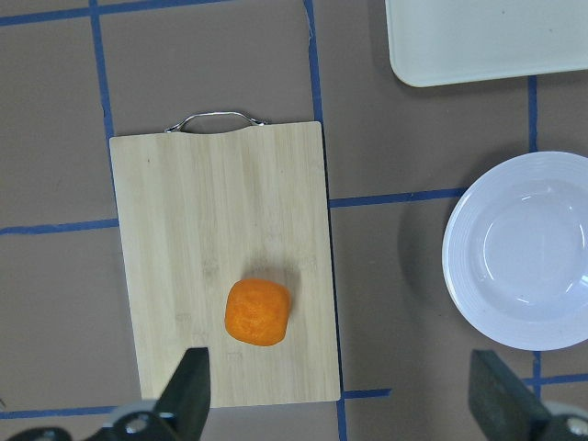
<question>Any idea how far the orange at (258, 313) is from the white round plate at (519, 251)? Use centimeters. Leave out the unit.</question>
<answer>27.4</answer>
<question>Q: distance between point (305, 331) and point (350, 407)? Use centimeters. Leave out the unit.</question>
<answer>12.0</answer>
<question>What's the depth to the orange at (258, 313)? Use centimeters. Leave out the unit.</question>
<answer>41.3</answer>
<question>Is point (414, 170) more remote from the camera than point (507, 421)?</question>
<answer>yes</answer>
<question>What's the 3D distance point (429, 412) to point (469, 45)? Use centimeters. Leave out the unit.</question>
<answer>40.5</answer>
